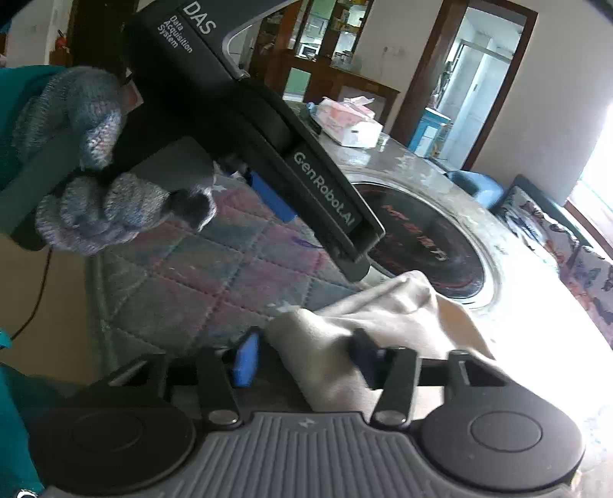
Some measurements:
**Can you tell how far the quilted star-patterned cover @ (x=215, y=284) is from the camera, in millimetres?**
roughly 190 mm

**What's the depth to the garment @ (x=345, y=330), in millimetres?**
roughly 150 mm

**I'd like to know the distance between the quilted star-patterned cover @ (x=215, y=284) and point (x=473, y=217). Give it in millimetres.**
roughly 472 mm

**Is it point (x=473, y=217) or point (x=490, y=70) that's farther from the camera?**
point (x=490, y=70)

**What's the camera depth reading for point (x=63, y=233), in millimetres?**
roughly 87 mm

